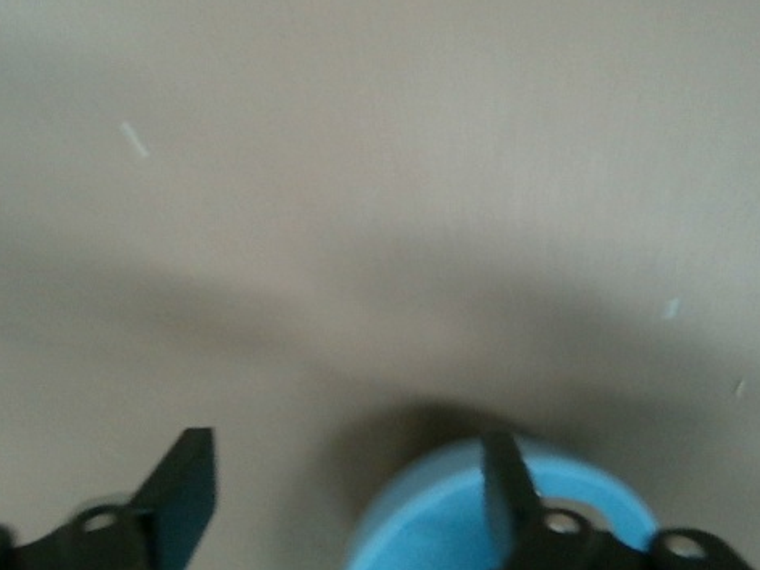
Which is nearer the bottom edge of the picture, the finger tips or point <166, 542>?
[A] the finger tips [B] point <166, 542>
B
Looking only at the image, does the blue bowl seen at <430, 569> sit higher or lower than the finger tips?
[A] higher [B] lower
B
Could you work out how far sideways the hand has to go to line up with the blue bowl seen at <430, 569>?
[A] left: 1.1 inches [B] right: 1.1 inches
B
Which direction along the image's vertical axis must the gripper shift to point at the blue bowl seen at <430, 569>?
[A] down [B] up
A
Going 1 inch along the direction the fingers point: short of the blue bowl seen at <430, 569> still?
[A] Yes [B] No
A
